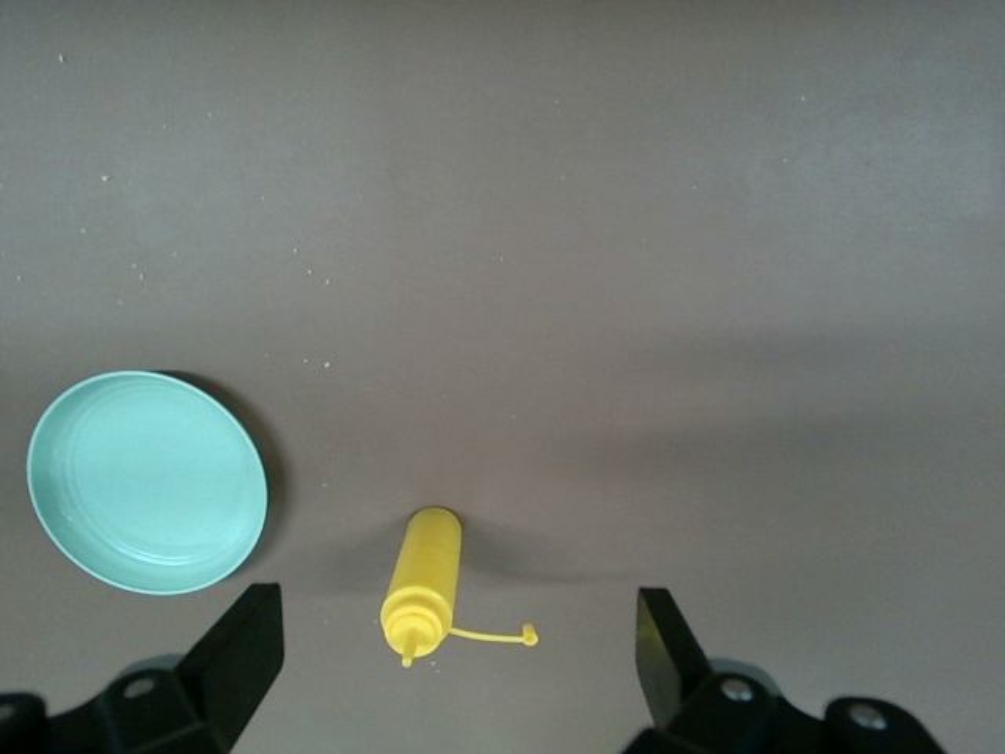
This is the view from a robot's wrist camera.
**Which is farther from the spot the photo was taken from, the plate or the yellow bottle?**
plate

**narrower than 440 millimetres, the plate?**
Yes.

